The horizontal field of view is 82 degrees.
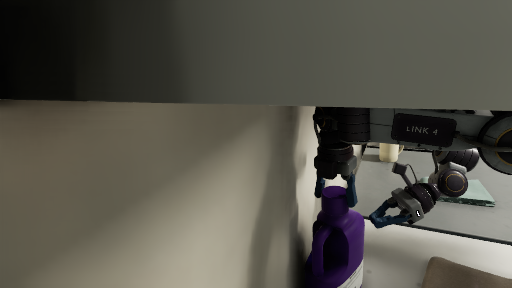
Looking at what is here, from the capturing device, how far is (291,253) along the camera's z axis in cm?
66.6

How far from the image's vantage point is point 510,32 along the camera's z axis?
0.06 metres

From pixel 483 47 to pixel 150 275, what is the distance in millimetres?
304

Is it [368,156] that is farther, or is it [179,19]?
[368,156]

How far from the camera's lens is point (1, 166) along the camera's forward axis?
17.1 cm

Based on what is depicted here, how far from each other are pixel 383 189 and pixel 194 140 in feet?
3.28

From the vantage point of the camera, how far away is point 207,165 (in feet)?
1.16

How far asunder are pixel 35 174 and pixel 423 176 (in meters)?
1.30

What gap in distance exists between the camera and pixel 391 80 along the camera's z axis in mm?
70

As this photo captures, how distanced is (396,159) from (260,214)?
3.435ft

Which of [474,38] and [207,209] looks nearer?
[474,38]

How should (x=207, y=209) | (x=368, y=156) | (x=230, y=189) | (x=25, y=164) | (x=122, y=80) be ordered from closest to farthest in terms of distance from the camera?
(x=122, y=80) → (x=25, y=164) → (x=207, y=209) → (x=230, y=189) → (x=368, y=156)

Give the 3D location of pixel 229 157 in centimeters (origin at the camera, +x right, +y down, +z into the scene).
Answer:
(-3.5, 1.8, 39.6)

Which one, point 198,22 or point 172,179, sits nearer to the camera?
point 198,22

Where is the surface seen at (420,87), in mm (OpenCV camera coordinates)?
(38, -13, 68)

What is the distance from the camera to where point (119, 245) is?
249 mm

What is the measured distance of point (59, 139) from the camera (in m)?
0.20

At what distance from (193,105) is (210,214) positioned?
137 mm

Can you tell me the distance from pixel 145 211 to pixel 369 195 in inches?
39.33

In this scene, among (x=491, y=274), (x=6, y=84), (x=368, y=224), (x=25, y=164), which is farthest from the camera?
(x=368, y=224)

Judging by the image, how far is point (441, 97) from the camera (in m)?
0.07

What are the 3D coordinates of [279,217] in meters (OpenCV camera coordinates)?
(0.046, 0.144, 0.580)

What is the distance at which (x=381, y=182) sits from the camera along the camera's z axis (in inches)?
46.80
